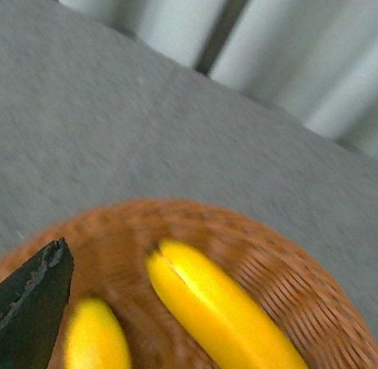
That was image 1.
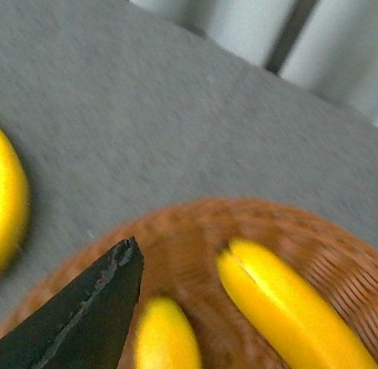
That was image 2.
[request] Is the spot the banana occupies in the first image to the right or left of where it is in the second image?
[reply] left
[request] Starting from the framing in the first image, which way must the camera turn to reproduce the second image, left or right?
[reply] left
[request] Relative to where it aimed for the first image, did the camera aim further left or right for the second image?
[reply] left
